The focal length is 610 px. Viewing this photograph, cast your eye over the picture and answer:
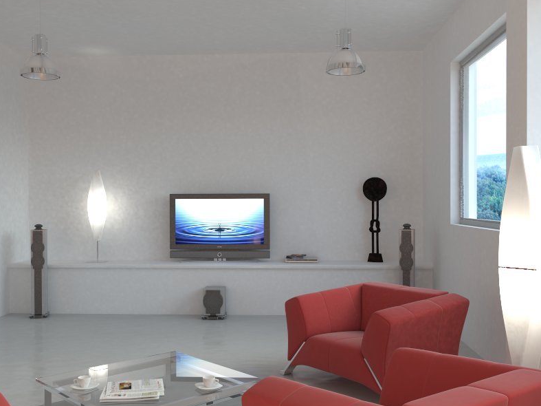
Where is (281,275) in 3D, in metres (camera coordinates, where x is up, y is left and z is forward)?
(-0.93, -0.14, 7.83)

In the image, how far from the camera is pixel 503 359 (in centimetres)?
509

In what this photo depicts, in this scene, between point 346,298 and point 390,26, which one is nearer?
point 346,298

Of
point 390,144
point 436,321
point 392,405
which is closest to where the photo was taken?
point 392,405

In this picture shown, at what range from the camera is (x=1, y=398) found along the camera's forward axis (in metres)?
2.44

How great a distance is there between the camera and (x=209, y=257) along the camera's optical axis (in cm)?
822

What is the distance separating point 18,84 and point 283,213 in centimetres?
403

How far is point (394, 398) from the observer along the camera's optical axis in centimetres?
308

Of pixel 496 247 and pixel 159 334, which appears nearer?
pixel 496 247

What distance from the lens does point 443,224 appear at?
7.19m

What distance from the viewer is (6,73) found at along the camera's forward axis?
7939 mm

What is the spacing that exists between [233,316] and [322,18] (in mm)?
3764

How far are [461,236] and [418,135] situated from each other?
233 centimetres

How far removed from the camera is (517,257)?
362 cm

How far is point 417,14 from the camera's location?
6.72 m

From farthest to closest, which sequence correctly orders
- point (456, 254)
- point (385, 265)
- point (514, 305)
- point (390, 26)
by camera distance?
point (385, 265) → point (390, 26) → point (456, 254) → point (514, 305)

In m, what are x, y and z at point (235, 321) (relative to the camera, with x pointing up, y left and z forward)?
(-1.44, 0.43, 7.40)

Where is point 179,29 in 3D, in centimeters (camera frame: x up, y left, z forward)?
(205, 107, 722)

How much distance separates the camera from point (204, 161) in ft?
27.8

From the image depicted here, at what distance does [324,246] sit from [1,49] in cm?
496

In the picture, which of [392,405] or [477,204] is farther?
[477,204]

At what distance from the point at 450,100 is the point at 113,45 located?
430 cm

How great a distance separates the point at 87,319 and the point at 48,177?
7.38 ft
